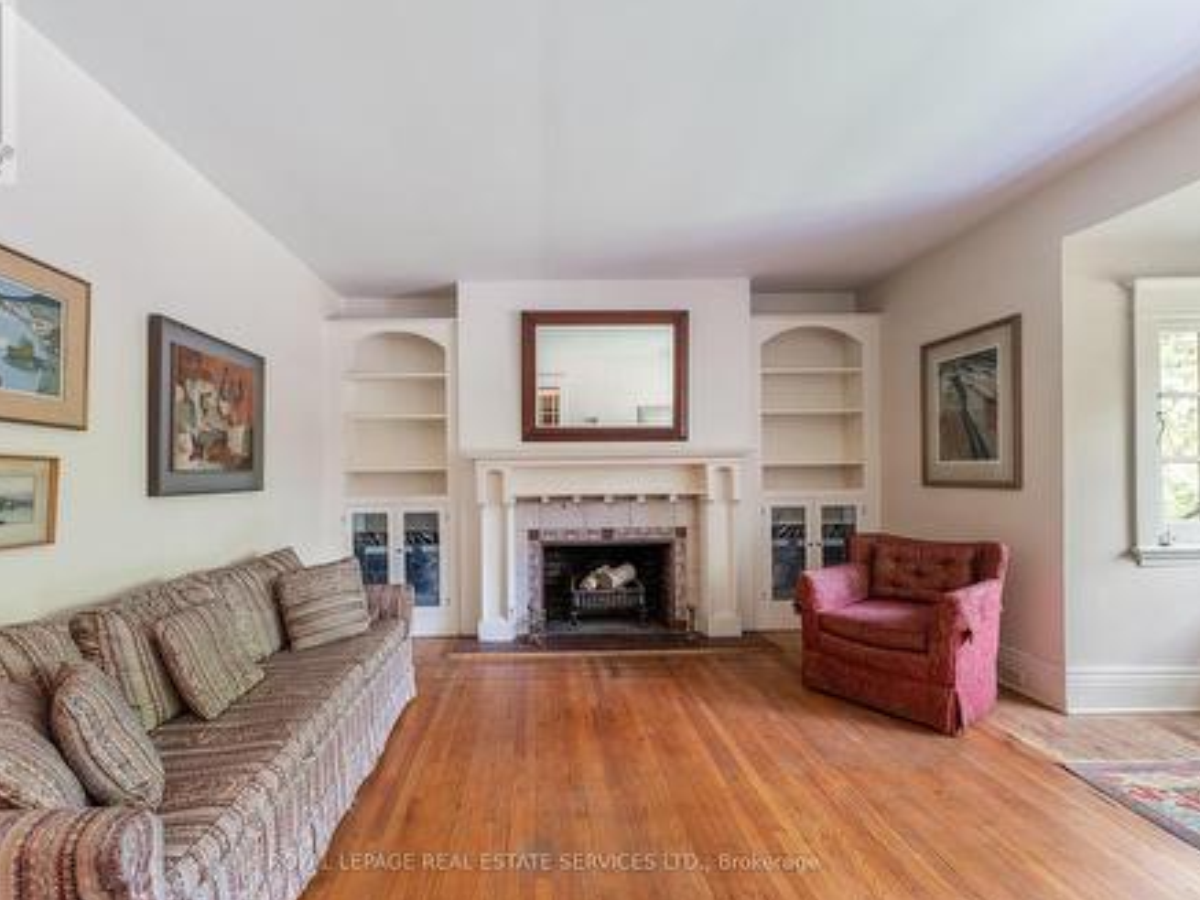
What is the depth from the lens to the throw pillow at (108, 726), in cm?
147.1
